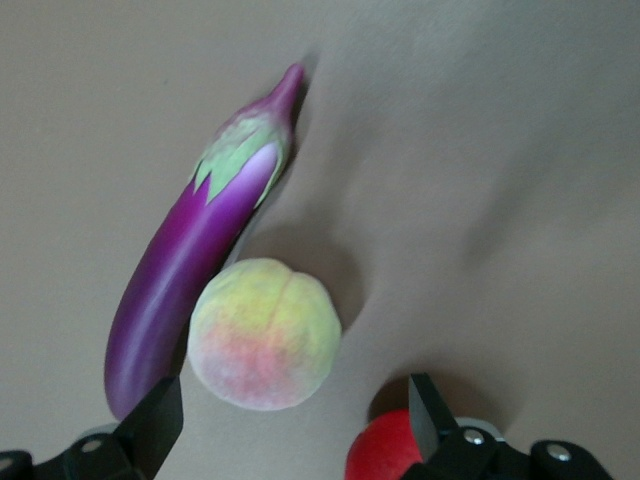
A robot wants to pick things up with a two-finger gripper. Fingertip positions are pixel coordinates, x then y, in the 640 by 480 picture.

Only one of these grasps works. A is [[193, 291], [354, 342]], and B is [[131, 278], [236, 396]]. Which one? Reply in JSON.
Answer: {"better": "A", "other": "slips"}

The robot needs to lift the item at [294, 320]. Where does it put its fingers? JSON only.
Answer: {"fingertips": [[199, 278], [340, 375]]}

